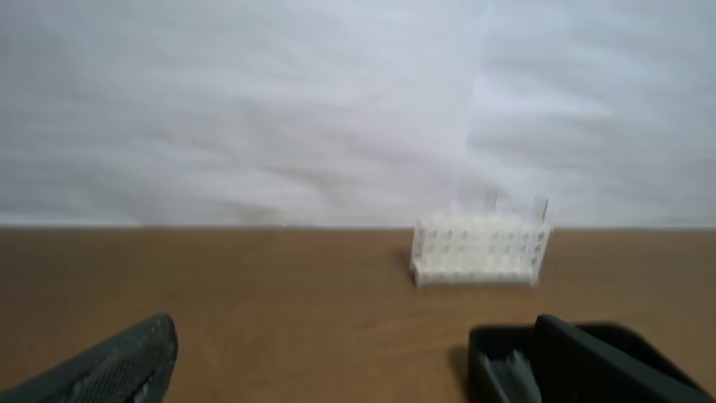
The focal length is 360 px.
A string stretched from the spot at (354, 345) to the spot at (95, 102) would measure 52.5 centimetres.
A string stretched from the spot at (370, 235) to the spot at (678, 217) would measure 66.0 centimetres.
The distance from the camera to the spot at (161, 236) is 59.8 centimetres.
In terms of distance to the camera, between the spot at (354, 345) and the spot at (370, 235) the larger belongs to the spot at (370, 235).
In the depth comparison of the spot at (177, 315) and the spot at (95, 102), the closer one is the spot at (177, 315).
